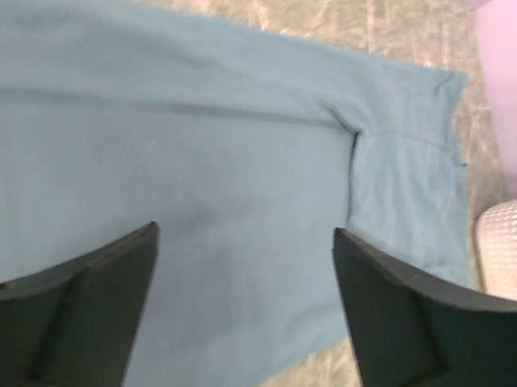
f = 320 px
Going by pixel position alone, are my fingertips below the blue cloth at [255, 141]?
Yes
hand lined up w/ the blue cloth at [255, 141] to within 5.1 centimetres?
No
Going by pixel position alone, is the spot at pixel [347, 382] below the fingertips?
Yes
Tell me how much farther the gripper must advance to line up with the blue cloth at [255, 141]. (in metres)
0.180
